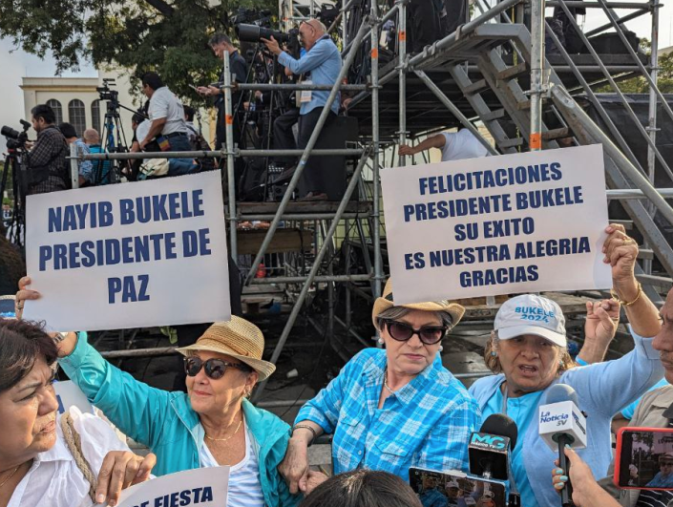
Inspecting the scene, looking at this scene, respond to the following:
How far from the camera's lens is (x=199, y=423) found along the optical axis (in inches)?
85.9

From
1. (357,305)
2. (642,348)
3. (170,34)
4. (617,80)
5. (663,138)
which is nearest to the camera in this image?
(642,348)

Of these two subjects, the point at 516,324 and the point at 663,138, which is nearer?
the point at 516,324

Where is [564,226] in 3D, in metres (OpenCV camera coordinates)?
(0.89, -0.10, 2.52)

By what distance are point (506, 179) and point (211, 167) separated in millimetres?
4797

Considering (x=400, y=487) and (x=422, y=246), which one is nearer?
(x=400, y=487)

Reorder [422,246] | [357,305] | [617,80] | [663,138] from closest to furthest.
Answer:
[422,246] → [663,138] → [617,80] → [357,305]

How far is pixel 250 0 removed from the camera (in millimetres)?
14287

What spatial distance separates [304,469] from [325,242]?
341 centimetres

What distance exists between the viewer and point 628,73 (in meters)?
6.98

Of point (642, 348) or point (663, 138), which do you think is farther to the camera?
point (663, 138)

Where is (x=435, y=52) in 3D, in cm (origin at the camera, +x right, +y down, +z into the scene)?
(75, -153, 486)

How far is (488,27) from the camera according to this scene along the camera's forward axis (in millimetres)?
4258

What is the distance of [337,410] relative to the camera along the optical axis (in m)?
2.48

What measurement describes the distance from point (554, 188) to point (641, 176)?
3.01 feet

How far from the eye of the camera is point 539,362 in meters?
2.28

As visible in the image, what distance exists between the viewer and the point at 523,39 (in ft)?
14.2

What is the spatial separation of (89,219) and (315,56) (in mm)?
3759

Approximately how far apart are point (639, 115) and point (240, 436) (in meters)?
5.93

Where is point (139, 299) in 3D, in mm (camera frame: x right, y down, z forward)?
(-756, 176, 2389)

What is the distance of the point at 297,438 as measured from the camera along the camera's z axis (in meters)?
2.23

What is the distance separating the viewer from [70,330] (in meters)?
2.27

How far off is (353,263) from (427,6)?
4922 mm
